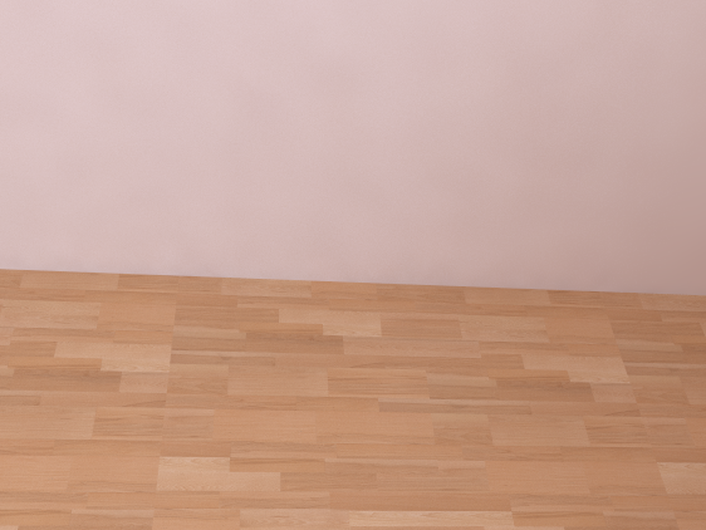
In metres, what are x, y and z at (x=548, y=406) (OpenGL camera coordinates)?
(0.34, -0.25, -1.91)

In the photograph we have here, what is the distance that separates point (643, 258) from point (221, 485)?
94cm

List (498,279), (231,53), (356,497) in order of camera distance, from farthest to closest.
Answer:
(498,279) → (231,53) → (356,497)

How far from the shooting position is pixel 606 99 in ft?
6.28

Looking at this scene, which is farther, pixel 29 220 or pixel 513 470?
pixel 29 220

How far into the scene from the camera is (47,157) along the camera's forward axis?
1.94 meters

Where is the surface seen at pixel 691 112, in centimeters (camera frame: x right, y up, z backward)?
(59, 27, -193)

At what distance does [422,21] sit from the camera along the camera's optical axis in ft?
5.95

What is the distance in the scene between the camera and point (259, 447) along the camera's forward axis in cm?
178

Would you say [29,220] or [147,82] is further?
[29,220]

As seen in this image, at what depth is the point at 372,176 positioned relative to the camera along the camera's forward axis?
78.3 inches

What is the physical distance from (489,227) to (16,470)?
0.92 m

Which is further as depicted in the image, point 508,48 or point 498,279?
point 498,279

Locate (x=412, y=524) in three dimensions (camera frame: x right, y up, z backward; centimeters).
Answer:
(9, -40, -168)

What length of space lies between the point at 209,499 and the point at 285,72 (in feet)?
2.29

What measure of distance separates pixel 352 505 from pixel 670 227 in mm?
844

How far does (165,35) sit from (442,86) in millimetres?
455

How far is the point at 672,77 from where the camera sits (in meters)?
1.89

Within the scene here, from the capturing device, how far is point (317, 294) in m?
2.10

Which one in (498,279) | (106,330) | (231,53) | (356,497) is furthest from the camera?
(498,279)

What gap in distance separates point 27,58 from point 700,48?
3.59 feet

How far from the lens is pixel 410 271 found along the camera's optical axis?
213 centimetres

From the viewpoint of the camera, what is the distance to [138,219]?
202 centimetres
